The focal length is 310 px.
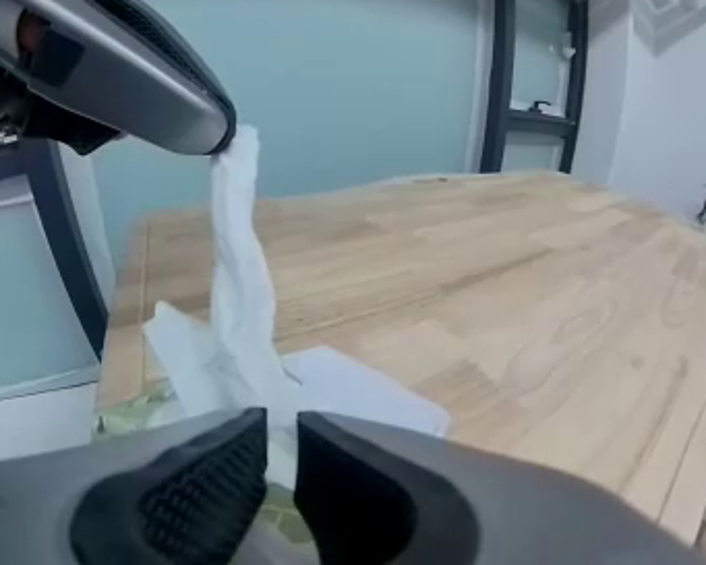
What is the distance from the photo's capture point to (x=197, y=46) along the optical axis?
0.653 m

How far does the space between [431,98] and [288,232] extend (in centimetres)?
106.0

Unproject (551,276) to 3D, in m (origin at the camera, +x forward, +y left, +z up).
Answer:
(0.396, -0.261, 0.005)

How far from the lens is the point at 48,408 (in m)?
0.807

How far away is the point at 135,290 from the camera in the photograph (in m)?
0.304

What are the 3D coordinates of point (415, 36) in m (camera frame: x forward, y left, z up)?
(0.995, -0.276, 0.903)

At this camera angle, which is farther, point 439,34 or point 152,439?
point 439,34

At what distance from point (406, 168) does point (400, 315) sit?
43.71 inches

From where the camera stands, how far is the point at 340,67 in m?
0.911

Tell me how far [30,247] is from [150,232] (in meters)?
0.636

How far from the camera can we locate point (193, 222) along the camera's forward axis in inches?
19.30

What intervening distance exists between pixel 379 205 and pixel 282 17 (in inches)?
27.33

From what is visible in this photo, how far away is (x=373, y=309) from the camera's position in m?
0.312

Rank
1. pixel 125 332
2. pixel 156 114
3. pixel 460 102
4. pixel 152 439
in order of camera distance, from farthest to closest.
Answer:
pixel 460 102 → pixel 125 332 → pixel 156 114 → pixel 152 439

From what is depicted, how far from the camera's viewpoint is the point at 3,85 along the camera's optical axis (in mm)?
63

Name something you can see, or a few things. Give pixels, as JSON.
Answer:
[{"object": "white wet wipe", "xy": [239, 243]}, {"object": "pack", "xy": [139, 412]}]

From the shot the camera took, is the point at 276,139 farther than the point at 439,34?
No

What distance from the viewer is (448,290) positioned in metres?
0.350
